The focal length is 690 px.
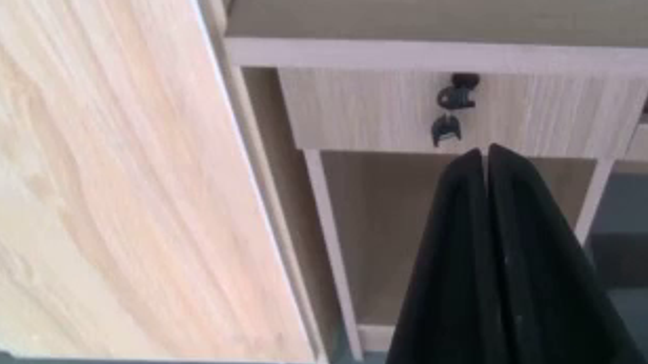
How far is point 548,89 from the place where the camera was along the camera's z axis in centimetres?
54.8

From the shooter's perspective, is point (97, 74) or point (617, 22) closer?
point (617, 22)

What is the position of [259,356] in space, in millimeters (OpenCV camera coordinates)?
(-91, 255, 1029)

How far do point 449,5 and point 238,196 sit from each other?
11.29 inches

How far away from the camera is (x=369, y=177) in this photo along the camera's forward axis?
3.866 ft

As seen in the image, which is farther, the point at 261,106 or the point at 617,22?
the point at 261,106

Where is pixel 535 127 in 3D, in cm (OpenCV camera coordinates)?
(18.2, -4.7, 58.5)

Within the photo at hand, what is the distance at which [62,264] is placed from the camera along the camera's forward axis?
849 millimetres

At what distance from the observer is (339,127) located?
617 mm

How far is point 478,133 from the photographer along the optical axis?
23.43 inches

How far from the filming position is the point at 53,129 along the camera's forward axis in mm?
645

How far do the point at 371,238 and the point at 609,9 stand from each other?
2.181 ft

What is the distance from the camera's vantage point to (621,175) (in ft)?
4.217

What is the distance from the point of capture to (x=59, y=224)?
77.6 centimetres

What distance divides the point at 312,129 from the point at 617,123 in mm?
264

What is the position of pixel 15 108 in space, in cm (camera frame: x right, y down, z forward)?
(-25.6, -6.1, 62.6)

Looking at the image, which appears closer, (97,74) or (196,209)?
(97,74)

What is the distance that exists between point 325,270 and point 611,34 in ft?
1.769

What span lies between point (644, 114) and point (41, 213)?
0.603 metres

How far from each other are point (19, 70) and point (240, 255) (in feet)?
0.997

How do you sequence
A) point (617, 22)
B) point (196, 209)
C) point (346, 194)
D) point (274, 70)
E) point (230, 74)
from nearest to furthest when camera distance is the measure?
point (617, 22), point (230, 74), point (274, 70), point (196, 209), point (346, 194)

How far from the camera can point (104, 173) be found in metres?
0.691

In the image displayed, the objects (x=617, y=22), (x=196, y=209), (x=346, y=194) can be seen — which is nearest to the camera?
(x=617, y=22)
